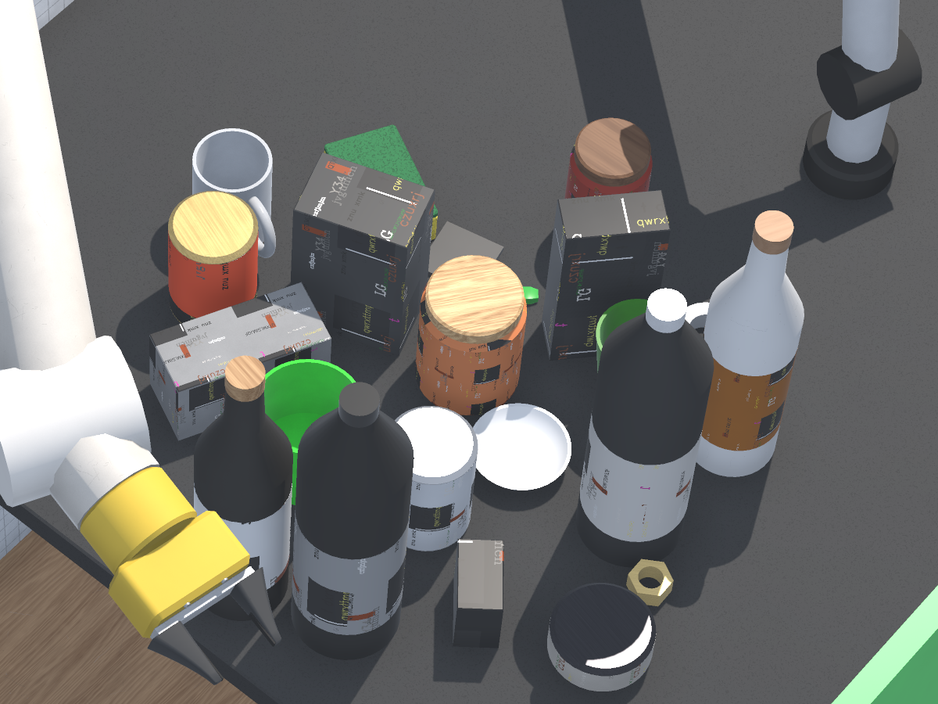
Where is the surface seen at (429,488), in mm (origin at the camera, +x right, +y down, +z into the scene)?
(-31, 108, 3119)

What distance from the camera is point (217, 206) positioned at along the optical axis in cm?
324.8

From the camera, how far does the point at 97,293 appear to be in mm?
3326

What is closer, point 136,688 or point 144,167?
point 144,167

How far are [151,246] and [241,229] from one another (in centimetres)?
14.7

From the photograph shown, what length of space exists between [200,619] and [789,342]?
1.701 feet

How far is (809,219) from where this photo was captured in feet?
11.197

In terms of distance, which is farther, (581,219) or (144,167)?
(144,167)

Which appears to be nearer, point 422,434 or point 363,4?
point 422,434

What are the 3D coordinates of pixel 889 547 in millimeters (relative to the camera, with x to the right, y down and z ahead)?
(344, 160, 3231)

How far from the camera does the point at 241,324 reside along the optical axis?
10.590ft

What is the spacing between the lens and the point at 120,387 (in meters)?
2.743

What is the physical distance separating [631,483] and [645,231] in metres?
0.214

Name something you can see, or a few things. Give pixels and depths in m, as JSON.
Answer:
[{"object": "bottle", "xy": [248, 480], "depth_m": 2.994}]

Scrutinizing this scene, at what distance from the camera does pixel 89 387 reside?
2738 mm

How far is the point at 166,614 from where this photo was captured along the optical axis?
2.712 metres

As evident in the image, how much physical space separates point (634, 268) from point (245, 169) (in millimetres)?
364

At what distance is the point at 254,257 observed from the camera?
10.676 feet
